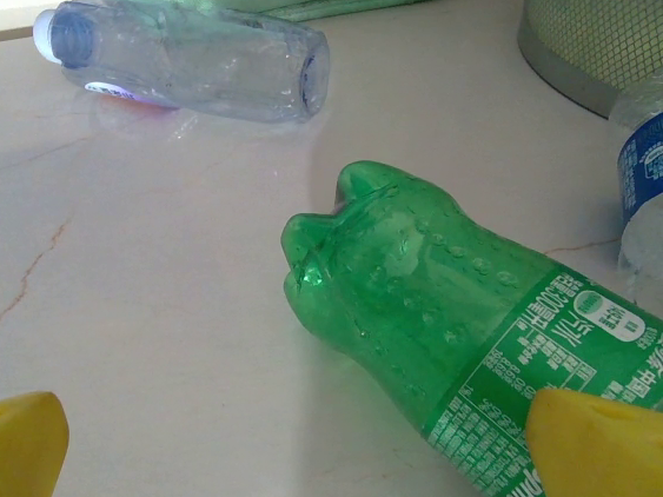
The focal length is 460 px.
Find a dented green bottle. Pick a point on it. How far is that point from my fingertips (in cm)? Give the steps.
Where the fingertips would meet: at (294, 415), depth ≈ 9.4 cm
Dented green bottle: at (439, 315), depth ≈ 11.4 cm
Ahead = object depth - fingertip depth = 11.4 - 9.4 = 2.0 cm
Right of the fingertips ≈ 3.6 cm
Down from the fingertips ≈ -1.7 cm
Distance = √(ahead² + right² + down²) = √(2.0² + 3.6² + (-1.7)²) = 4.5 cm
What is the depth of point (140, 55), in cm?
26.0
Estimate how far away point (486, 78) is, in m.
0.272
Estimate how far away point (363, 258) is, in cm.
12.8
